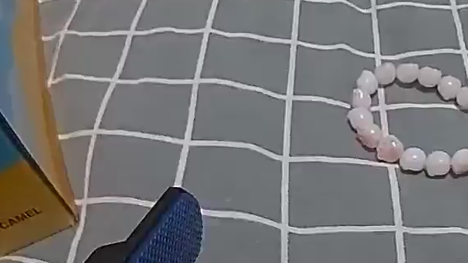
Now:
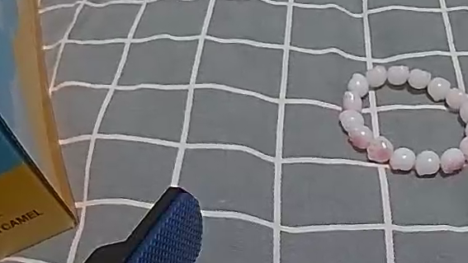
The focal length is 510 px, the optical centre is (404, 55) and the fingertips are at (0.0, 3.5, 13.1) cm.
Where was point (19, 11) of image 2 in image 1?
[18, 1]
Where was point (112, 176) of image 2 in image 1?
[114, 174]
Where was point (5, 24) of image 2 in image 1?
[3, 13]
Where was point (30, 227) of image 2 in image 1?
[29, 225]
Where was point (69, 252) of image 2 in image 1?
[69, 252]
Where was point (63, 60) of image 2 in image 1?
[63, 52]
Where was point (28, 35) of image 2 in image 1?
[27, 26]
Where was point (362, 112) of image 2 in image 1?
[371, 110]
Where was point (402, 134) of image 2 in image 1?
[413, 134]
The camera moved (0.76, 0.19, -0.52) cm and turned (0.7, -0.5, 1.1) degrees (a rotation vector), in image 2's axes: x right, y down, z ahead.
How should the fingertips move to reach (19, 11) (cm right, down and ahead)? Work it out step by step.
In image 1: (18, 1)
Lens distortion: too large to triangulate
Depth ≈ 22.4 cm
Right of the camera ≈ -21.5 cm
Down from the camera ≈ -2.5 cm
Offset = (right, down, depth) - fingertips = (-21.5, -2.5, 22.4) - (0.0, 3.5, 13.1) = (-21.5, -6.0, 9.3) cm
Between the fingers? no
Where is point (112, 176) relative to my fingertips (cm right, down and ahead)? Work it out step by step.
In image 1: (114, 174)
Lens distortion: too large to triangulate
Depth ≈ 20.7 cm
Right of the camera ≈ -13.8 cm
Down from the camera ≈ 5.7 cm
Offset = (right, down, depth) - fingertips = (-13.8, 5.7, 20.7) - (0.0, 3.5, 13.1) = (-13.8, 2.2, 7.6) cm
Between the fingers? no
